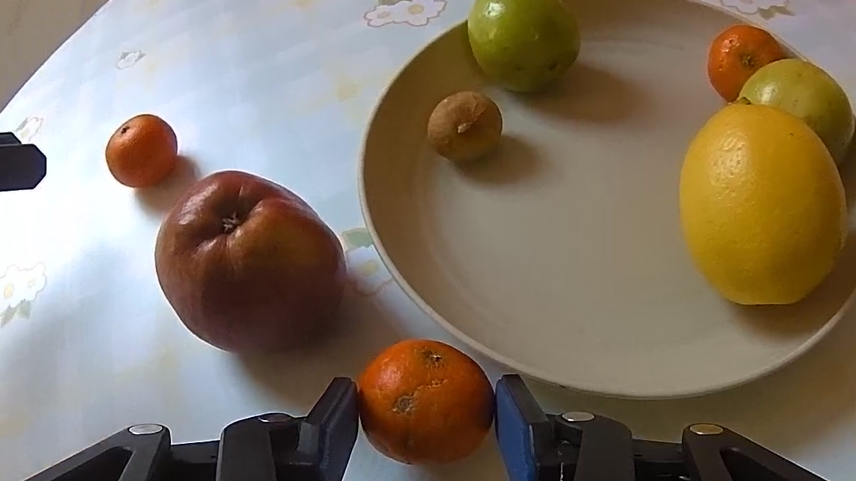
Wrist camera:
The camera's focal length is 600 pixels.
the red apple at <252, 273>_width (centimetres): 6.4
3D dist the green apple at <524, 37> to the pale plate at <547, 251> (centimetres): 8.7
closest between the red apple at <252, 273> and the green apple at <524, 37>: red apple
